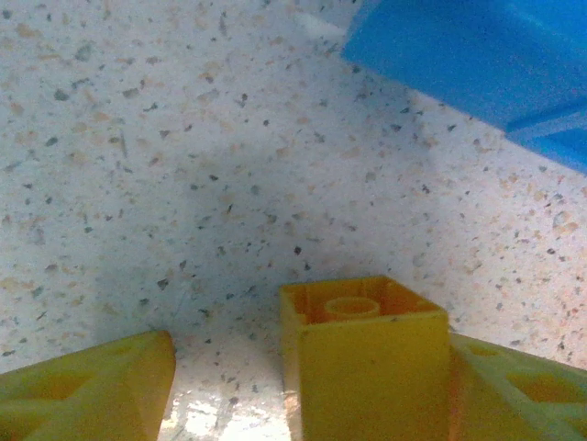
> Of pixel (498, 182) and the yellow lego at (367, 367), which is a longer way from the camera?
pixel (498, 182)
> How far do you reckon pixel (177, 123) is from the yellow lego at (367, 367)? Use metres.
0.072 m
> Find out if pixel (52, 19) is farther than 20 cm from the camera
nope
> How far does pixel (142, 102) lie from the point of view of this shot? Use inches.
3.5 in
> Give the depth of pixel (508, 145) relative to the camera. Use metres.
0.105 m
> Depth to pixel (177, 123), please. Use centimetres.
9.0 cm
